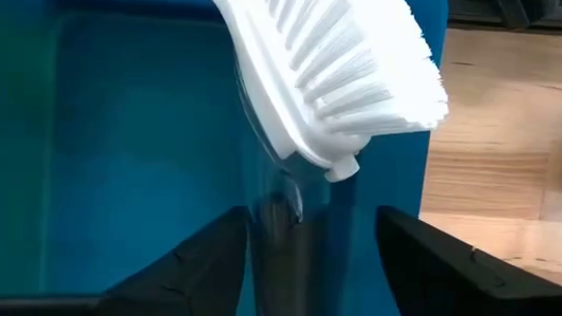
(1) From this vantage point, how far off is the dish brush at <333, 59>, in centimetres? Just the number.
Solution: 8.7
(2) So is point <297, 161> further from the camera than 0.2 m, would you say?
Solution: No.
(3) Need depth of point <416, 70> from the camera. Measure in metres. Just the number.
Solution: 0.082
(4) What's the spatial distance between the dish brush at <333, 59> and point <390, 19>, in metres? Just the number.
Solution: 0.016
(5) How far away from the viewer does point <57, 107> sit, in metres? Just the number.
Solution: 0.179
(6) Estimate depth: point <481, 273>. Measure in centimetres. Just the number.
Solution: 6.3
